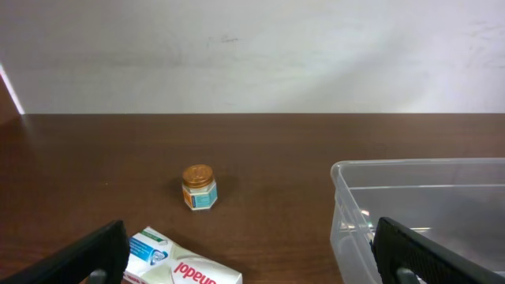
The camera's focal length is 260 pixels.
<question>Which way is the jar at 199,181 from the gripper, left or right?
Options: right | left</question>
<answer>left</answer>
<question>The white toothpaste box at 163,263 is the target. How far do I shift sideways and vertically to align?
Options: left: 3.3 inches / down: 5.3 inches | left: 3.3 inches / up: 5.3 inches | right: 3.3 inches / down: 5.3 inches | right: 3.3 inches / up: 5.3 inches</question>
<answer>left: 3.3 inches / down: 5.3 inches</answer>
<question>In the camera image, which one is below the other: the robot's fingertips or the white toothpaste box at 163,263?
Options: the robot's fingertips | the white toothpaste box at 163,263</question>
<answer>the white toothpaste box at 163,263</answer>
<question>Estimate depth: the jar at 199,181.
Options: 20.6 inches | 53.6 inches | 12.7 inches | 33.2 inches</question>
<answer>12.7 inches</answer>
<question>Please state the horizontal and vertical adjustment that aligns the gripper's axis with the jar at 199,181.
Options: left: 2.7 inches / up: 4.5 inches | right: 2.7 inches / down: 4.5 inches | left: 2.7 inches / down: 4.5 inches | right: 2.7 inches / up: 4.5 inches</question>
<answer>left: 2.7 inches / down: 4.5 inches</answer>
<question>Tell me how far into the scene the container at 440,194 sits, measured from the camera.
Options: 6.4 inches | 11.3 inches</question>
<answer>11.3 inches</answer>
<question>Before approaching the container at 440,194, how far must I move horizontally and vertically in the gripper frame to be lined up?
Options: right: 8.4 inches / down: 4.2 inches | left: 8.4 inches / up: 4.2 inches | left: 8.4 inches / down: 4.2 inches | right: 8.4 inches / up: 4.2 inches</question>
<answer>right: 8.4 inches / down: 4.2 inches</answer>
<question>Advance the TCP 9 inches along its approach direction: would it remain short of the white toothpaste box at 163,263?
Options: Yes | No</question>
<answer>No</answer>
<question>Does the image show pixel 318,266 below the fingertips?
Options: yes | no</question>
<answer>yes</answer>
